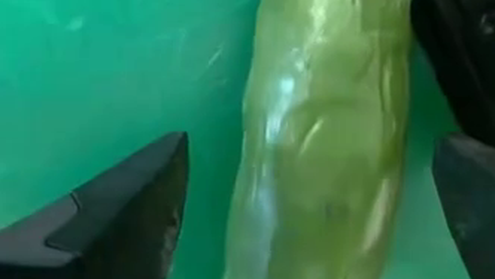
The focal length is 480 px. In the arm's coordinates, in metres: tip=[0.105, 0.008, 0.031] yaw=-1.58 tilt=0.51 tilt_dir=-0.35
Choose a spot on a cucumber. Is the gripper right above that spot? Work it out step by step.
Cucumber: at (304, 273)
Spot straight below the gripper: (285, 152)
Gap right in the image: about -0.003 m
Gap up in the image: about -0.027 m
Image right, in the arm's axes = (cos(yaw), sin(yaw)) = (cos(-1.58), sin(-1.58)) = (-0.009, -1.000)
Image up, in the arm's axes = (-sin(yaw), cos(yaw)) = (1.000, -0.009)
Move = gap right * image right + gap up * image up = -0.003 * (-0.009, -1.000) + (-0.027) * (1.000, -0.009) = (-0.027, 0.003) m
Goal = tip + move = (0.105, 0.008) + (-0.027, 0.003) = (0.078, 0.011) m
Distance to move = sqrt((-0.027)^2 + 0.003^2) = 0.027 m
Lined up (within 0.02 m)? 0.027 >= 0.02, so no
